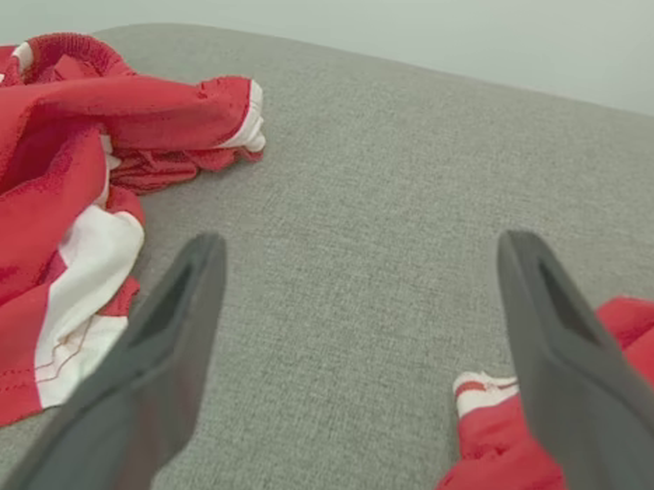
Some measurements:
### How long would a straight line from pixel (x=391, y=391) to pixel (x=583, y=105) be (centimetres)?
In the real scene, pixel (x=391, y=391) and pixel (x=583, y=105) are separated by 30.2cm, point to point.

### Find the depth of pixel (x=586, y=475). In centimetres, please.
Pixel (x=586, y=475) appears at a camera distance of 7.5cm.

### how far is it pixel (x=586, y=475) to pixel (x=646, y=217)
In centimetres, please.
Measured point to point, pixel (x=586, y=475) and pixel (x=646, y=217) are 28.2cm apart.

